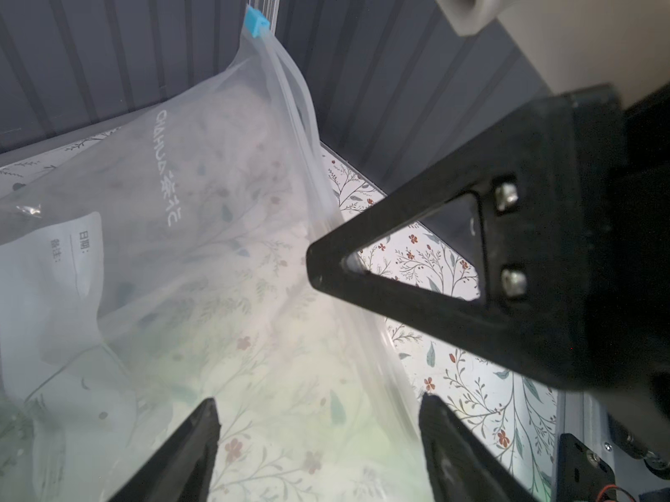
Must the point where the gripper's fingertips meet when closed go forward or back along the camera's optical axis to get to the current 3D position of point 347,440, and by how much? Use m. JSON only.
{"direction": "forward", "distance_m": 0.195}

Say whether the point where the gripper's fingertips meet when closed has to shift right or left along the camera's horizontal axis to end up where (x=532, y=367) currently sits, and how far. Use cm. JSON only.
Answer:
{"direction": "right", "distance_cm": 5.5}

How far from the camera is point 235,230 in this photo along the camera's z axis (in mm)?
366

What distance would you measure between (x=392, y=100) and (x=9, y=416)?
0.573 metres

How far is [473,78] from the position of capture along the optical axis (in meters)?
0.407

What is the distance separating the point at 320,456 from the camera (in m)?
0.273

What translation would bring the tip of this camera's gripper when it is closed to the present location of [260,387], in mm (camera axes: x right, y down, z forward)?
(-71, 79, 190)

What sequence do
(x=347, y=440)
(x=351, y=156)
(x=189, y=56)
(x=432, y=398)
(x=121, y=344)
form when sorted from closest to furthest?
(x=432, y=398) → (x=121, y=344) → (x=347, y=440) → (x=189, y=56) → (x=351, y=156)

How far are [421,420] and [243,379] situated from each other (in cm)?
23.2

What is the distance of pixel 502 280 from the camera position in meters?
0.080

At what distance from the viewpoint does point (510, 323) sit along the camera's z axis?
77 mm

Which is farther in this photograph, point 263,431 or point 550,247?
point 263,431

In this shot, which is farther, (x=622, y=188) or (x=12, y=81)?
(x=12, y=81)

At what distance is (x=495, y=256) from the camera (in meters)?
0.082

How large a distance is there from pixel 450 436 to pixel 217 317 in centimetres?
27.9

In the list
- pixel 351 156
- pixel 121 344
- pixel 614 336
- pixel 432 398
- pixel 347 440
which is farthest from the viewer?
pixel 351 156

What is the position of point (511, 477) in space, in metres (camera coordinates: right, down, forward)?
(0.039, 0.047, 0.064)

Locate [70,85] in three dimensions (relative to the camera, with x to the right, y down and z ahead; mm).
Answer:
(-342, -200, 344)

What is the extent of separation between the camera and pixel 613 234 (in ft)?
0.221

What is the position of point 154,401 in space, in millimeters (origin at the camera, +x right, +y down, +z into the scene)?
(-164, 127, 246)

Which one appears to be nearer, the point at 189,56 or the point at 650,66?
the point at 650,66

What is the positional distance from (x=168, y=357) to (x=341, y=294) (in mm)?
251

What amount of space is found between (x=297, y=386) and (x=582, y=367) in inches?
10.67

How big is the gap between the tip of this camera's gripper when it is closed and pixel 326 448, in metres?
0.226

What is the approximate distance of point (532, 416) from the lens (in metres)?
0.383

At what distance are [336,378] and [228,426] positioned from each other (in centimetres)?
11.8

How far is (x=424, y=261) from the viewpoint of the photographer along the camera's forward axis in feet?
1.514
